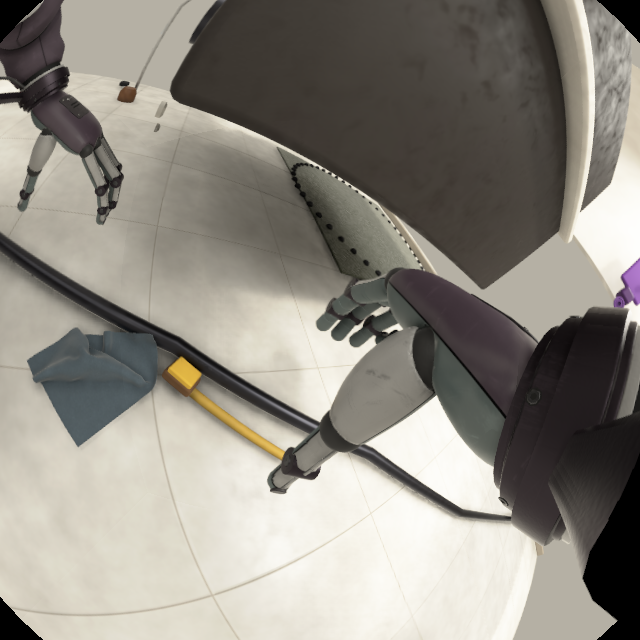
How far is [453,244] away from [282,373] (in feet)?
1.564

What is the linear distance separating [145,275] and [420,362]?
22.43 inches

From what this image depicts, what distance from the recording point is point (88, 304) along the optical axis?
317mm

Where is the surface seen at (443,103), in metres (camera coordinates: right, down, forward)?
(0.143, -0.251, 0.195)

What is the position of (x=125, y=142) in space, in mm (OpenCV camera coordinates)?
(-737, -672, 596)

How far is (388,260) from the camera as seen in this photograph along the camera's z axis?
4.838 ft

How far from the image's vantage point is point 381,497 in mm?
525

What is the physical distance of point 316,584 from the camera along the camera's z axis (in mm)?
303

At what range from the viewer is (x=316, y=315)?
2.500 ft

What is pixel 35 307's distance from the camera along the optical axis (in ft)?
0.825

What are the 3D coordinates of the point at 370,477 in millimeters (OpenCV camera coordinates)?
(126, 393, 544)

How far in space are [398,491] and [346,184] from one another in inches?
90.74

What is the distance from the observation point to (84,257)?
0.365 meters

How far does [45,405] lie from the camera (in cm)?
21.0

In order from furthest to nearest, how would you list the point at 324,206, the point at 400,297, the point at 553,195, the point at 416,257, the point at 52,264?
the point at 416,257 → the point at 324,206 → the point at 553,195 → the point at 52,264 → the point at 400,297

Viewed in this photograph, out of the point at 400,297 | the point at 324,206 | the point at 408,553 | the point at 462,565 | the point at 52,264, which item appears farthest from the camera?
the point at 324,206

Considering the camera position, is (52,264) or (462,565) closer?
(52,264)

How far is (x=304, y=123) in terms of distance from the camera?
0.197 meters

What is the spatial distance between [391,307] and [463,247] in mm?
519

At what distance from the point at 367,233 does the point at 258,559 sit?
160.2cm

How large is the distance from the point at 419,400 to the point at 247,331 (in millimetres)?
526

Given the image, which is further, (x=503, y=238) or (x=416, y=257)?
(x=416, y=257)

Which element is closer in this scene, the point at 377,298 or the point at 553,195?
the point at 377,298
